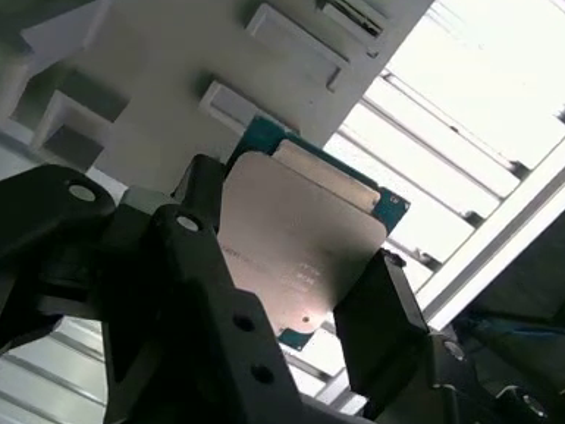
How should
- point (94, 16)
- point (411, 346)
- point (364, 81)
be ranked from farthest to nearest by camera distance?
1. point (364, 81)
2. point (94, 16)
3. point (411, 346)

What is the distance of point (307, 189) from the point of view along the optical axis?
0.138 metres

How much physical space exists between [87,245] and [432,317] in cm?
34.4

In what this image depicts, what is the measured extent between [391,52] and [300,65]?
5.0 cm

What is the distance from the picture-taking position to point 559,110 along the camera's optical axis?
35.1 cm

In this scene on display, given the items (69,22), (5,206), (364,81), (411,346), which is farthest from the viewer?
(364,81)

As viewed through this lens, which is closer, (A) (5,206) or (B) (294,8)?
(A) (5,206)

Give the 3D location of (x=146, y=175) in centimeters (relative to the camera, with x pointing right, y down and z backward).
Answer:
(-8.3, -2.2, -35.3)

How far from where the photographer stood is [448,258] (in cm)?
39.1

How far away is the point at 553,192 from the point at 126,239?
0.332 metres

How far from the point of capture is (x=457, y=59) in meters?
0.336

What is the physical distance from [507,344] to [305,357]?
112.4cm

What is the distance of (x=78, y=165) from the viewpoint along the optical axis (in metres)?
0.314

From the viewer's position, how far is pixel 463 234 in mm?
382

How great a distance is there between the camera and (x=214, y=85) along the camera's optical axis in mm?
320

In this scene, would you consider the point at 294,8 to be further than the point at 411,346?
Yes

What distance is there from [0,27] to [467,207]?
11.21 inches

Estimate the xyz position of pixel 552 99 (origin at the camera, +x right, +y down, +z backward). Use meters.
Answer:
(0.156, -0.065, -0.348)

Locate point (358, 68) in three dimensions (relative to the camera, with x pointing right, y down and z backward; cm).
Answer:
(4.2, -7.8, -32.8)

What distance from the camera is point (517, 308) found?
4.507ft

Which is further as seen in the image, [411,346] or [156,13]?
[156,13]

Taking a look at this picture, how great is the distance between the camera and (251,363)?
77 mm

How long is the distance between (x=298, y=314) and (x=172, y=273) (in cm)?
6.7
